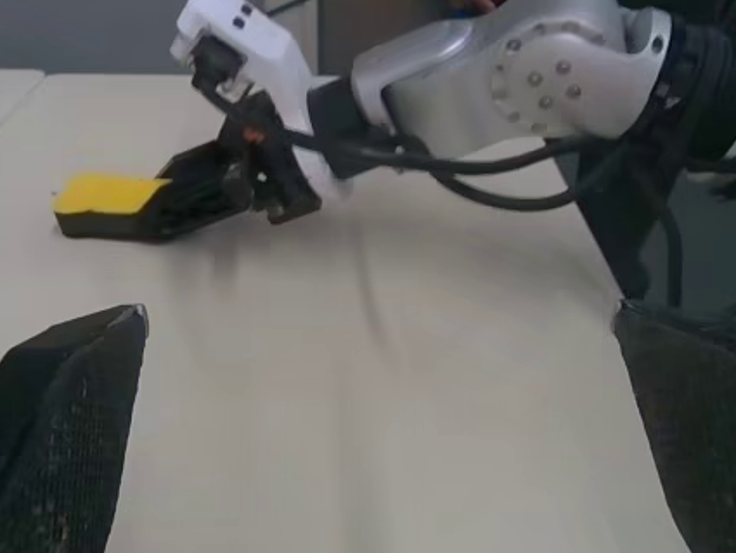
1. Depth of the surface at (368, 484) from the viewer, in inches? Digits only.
10.0
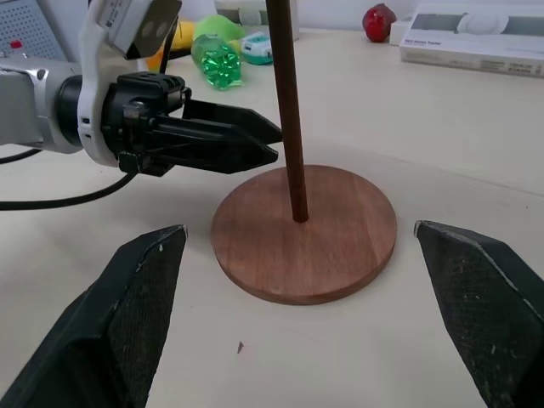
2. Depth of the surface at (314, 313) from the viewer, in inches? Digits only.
8.2
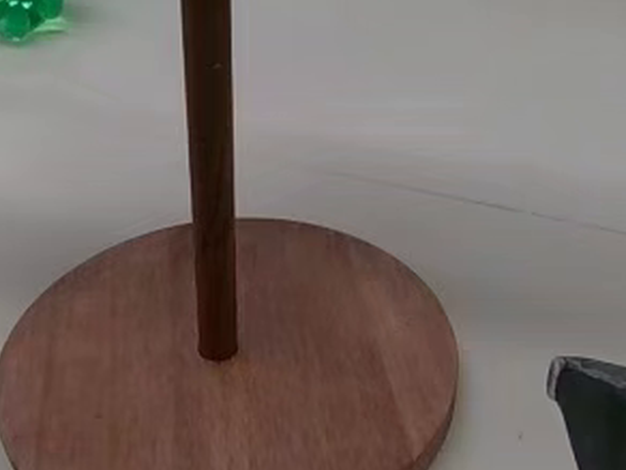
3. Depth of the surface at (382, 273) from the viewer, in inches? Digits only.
11.3
